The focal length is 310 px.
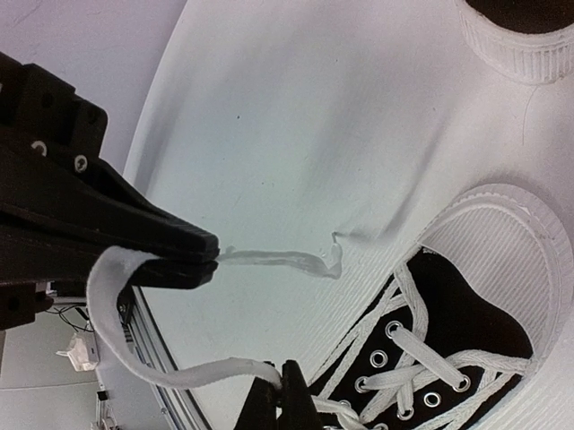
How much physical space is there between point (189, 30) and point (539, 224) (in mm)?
529

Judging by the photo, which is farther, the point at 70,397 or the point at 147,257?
the point at 70,397

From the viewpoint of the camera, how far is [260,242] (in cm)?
27.1

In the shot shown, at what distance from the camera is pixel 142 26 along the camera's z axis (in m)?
0.464

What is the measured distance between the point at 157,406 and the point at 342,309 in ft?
1.321

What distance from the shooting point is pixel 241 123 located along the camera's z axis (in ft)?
0.997

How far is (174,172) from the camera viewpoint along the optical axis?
16.10 inches

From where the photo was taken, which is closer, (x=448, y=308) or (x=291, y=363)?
(x=291, y=363)

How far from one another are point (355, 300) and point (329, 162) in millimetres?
100

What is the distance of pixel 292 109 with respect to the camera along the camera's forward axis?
0.832 ft

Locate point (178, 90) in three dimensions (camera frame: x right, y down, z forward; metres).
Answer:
(-0.155, -0.192, 0.428)

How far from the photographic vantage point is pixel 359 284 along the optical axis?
0.651 ft

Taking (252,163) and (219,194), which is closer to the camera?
(252,163)

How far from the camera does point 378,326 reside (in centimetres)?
13.4

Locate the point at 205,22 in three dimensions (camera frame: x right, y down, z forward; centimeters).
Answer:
(-11.3, -29.2, 39.6)

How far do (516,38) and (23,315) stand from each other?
24.7 centimetres

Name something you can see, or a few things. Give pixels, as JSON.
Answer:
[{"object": "white lace", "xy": [178, 375]}]

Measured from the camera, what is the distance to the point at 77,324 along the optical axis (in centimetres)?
71.4
